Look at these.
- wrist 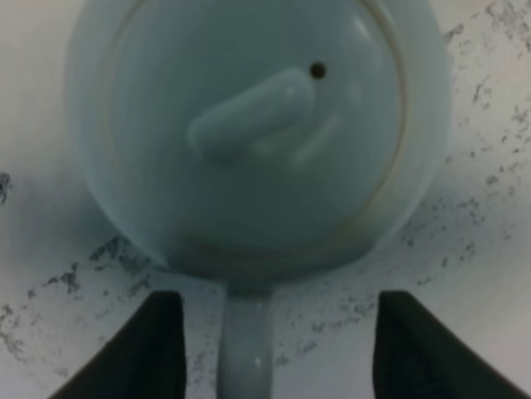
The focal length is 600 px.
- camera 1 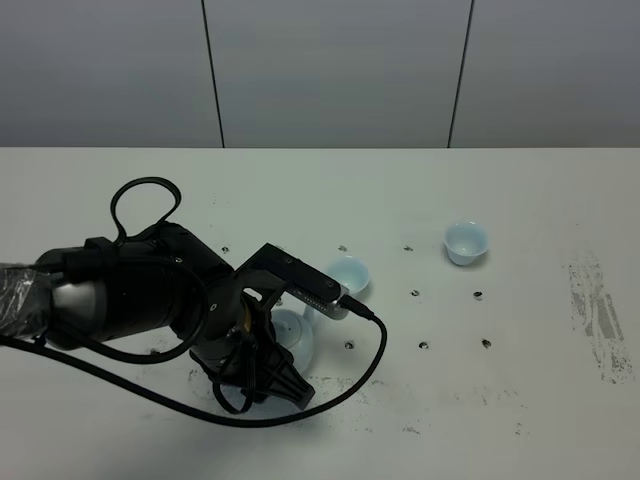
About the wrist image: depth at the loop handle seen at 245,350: 17.7 cm
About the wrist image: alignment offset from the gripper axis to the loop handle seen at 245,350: 1.0 cm left; 4.3 cm down
